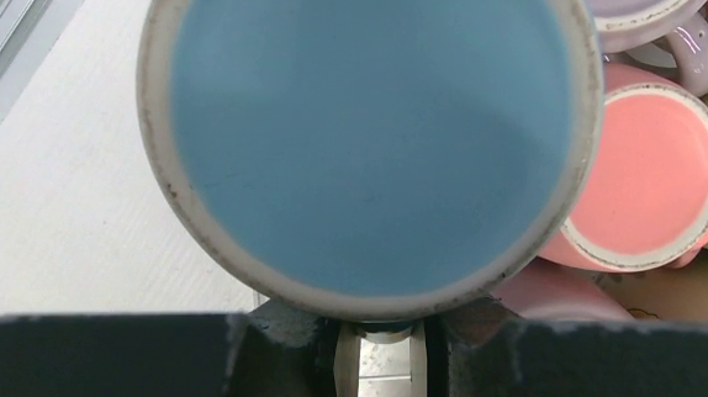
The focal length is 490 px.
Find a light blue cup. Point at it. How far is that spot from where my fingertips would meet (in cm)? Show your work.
Where the fingertips would meet: pixel (390, 232), depth ≈ 14.9 cm
Light blue cup: pixel (365, 95), depth ≈ 7.9 cm
Forward = object depth − fingertip depth = 7.9 − 14.9 = -7.0 cm
Right of the fingertips ≈ -0.4 cm
Down from the fingertips ≈ -3.1 cm
Distance = √(forward² + right² + down²) = √((-7.0)² + (-0.4)² + (-3.1)²) = 7.7 cm
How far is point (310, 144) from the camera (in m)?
0.079
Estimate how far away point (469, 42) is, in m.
0.078
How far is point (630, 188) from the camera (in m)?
0.142
